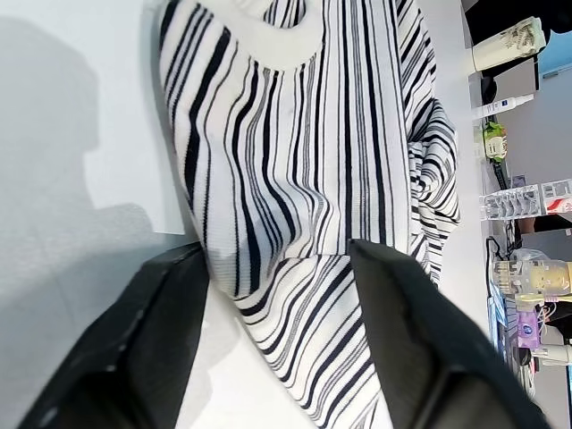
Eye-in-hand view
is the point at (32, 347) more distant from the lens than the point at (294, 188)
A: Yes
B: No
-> B
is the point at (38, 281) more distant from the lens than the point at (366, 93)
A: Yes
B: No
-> B
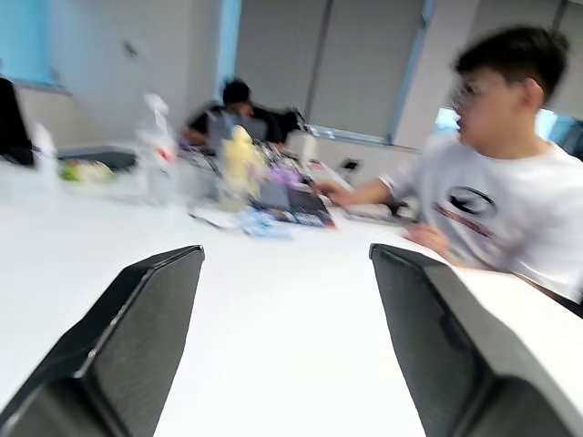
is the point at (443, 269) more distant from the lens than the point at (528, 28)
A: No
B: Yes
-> A
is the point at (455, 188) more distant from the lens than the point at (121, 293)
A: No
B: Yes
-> B
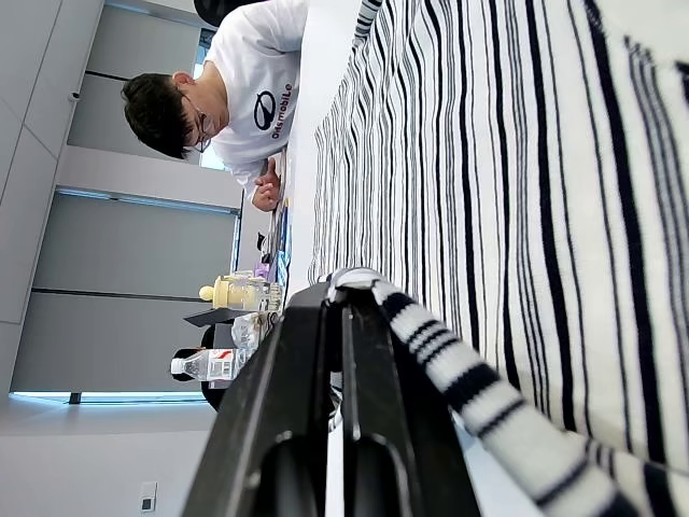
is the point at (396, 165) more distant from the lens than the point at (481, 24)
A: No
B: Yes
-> B
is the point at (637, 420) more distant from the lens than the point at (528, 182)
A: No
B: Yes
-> A
